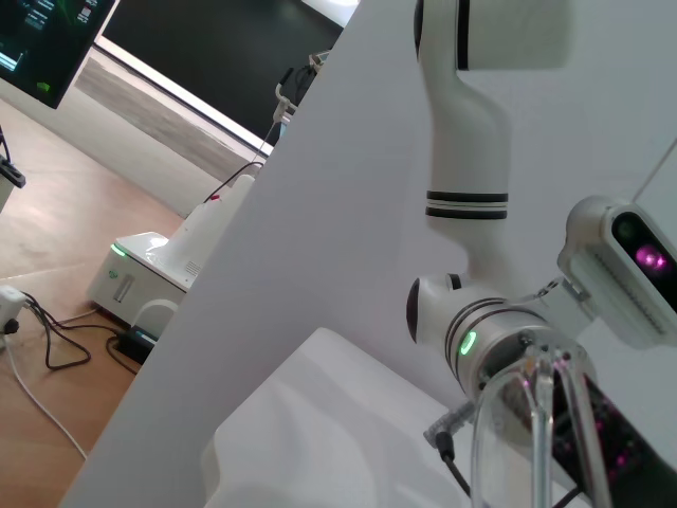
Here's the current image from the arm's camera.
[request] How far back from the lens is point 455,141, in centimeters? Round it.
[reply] Looks like 45 cm.
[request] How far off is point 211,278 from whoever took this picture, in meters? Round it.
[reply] I'd say 0.77 m.
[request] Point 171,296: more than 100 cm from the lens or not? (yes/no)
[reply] yes
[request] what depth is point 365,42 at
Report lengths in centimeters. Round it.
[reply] Maybe 71 cm.
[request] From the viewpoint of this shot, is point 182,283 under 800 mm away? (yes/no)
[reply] no
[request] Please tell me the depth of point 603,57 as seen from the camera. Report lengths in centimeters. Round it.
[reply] It's 69 cm away.
